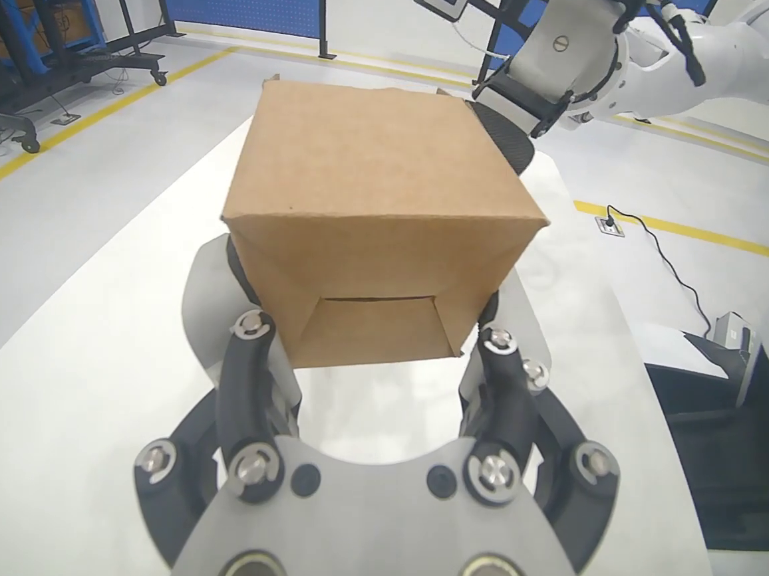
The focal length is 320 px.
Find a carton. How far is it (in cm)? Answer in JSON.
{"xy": [376, 220], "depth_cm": 7.5}
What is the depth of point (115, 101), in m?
1.885
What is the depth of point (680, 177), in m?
2.026
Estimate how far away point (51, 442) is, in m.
0.202
